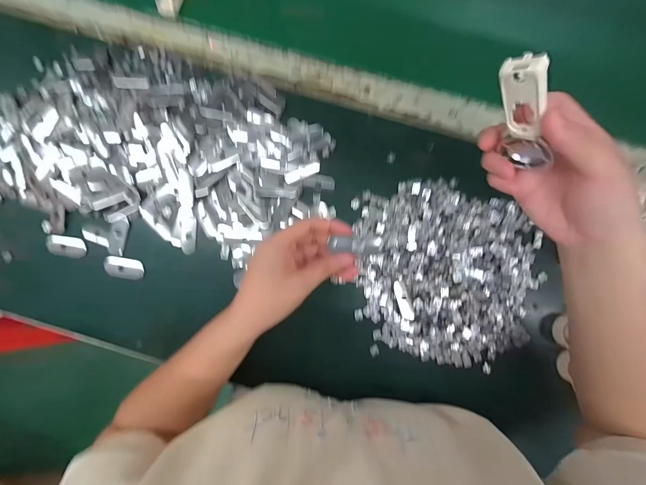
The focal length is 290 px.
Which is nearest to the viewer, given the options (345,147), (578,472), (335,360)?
(578,472)

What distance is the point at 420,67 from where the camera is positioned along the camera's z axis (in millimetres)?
455

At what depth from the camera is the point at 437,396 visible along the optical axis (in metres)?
0.37

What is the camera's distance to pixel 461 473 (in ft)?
0.74

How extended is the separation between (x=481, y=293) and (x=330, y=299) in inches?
7.64

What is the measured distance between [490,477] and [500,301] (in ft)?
0.69

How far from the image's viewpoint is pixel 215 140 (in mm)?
391

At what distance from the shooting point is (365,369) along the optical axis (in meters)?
0.37

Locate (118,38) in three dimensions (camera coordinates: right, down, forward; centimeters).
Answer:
(-28.7, -28.6, 40.8)

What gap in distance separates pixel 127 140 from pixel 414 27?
44.1 cm

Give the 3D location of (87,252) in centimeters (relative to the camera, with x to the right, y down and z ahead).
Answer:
(-31.5, 1.4, 38.9)

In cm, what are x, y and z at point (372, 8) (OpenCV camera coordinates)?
(7.7, -36.0, 45.0)

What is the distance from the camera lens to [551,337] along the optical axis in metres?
0.37

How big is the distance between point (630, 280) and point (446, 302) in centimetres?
17.5

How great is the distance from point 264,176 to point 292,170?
0.04 m

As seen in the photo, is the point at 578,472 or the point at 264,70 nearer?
the point at 578,472

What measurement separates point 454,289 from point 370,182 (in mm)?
176

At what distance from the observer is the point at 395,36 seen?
0.46m

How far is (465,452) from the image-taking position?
245mm

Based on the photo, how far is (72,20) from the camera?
412 mm

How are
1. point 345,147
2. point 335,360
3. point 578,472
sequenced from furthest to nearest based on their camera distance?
point 345,147
point 335,360
point 578,472

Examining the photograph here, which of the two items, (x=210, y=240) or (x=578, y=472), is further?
(x=210, y=240)
